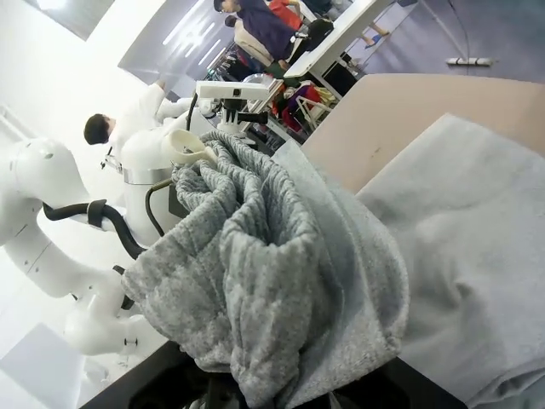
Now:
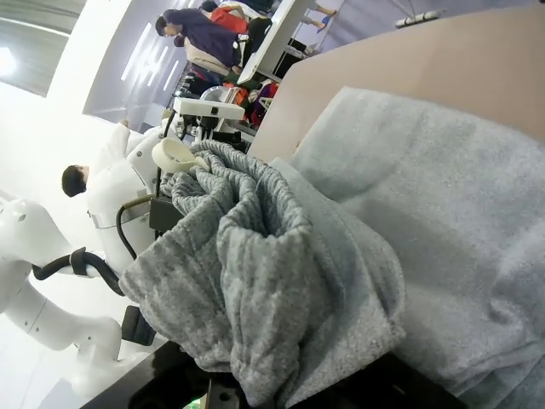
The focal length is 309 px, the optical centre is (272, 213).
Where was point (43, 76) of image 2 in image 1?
[89, 19]
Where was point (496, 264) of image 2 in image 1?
out of view
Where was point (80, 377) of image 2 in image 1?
[74, 327]
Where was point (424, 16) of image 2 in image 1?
[477, 61]
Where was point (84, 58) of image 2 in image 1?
[133, 13]
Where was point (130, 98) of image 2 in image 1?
[165, 64]
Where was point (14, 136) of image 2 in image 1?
[44, 71]
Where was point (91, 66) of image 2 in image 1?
[138, 23]
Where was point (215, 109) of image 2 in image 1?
moved
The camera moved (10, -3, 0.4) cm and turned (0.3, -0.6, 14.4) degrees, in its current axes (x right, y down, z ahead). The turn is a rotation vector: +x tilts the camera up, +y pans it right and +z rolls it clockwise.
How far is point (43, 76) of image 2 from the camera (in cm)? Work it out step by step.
Same point in image 1: (89, 19)
Lens distortion: too large to triangulate
Depth by eye ≈ 284.5 cm
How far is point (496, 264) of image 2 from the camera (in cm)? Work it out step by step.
Same point in image 1: out of view, so can't triangulate
Depth by eye ≈ 11.4 cm
